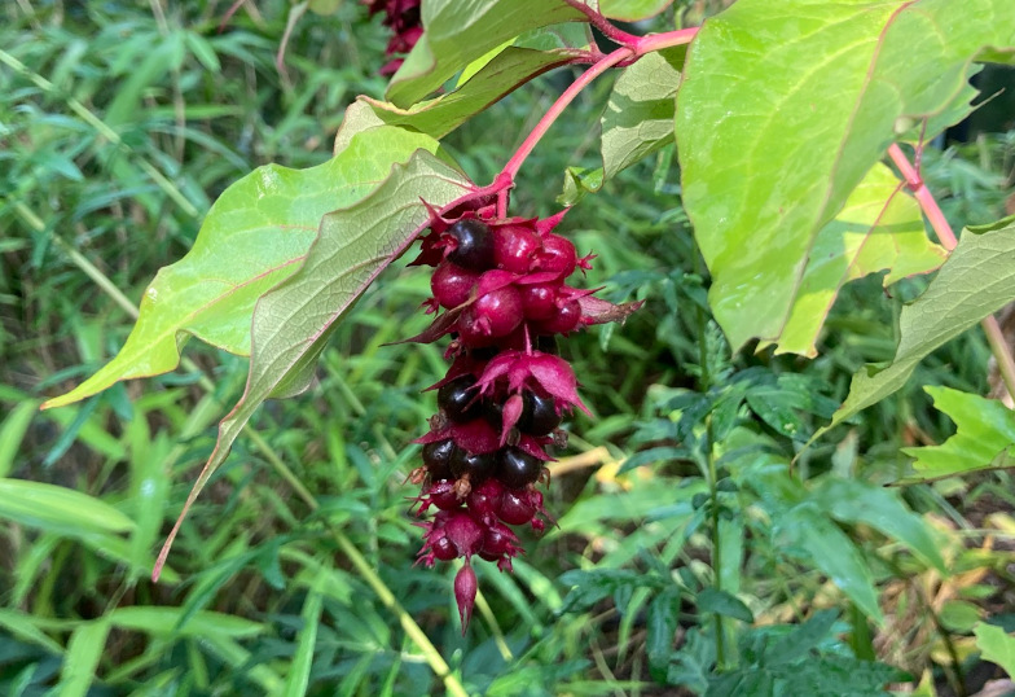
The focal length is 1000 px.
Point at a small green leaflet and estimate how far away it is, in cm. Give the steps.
Pixel: (330, 290)
Edges: (156, 574), (431, 158)
Apparent size = sqrt((431 - 156)^2 + (574 - 158)^2) = 499 px
Actual size ≈ 9.0 cm
Depth = focal length * actual size / apparent size = 1000 * 9.0 / 499 = 18.0 cm
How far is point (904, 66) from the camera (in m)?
0.16
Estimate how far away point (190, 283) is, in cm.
19.4
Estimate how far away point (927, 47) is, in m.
0.16
